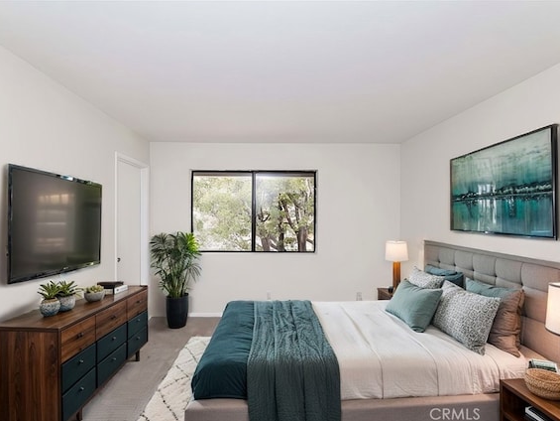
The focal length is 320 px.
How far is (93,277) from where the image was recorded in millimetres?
3060

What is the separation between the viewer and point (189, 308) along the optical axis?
4669mm

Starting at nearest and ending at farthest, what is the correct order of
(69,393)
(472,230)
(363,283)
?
(69,393) < (472,230) < (363,283)

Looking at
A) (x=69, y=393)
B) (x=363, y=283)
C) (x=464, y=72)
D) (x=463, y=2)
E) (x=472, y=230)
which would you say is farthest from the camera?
(x=363, y=283)

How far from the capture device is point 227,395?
2.00 meters

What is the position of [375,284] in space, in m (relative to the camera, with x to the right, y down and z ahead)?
(1.45, 1.13, 4.90)

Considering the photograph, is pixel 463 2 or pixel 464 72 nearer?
pixel 463 2

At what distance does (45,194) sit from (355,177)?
3.92 metres

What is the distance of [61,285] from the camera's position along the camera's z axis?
2.37 m

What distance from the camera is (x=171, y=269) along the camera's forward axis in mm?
4355

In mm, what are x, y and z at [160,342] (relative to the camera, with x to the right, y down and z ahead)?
(-1449, 1584, 3742)

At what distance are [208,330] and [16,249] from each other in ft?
8.62

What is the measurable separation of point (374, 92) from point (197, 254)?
3267mm

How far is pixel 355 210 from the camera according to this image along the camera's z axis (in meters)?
4.89

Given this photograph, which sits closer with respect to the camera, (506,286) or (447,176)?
(506,286)

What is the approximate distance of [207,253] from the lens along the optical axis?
4737mm

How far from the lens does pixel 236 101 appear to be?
9.77ft

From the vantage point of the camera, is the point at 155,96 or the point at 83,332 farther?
the point at 155,96

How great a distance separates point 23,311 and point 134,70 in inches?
75.8

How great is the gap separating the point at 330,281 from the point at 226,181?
2.22 m

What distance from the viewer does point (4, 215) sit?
6.62ft

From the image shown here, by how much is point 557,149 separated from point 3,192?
3.81m

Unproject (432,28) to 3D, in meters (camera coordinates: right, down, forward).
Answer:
(0.87, -1.04, 1.85)
